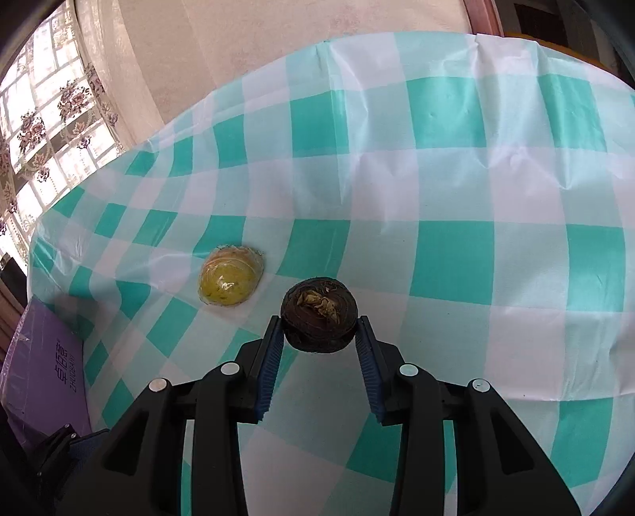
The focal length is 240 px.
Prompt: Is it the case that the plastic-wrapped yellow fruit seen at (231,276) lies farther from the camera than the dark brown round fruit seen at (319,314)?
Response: Yes.

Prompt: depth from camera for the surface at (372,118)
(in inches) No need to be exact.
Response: ~7 in.

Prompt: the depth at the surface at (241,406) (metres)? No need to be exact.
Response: ~0.07 m.

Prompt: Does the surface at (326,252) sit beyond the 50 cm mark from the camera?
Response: No.

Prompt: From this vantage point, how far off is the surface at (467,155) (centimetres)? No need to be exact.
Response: ~14 cm.

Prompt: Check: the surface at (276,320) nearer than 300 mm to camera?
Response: Yes.

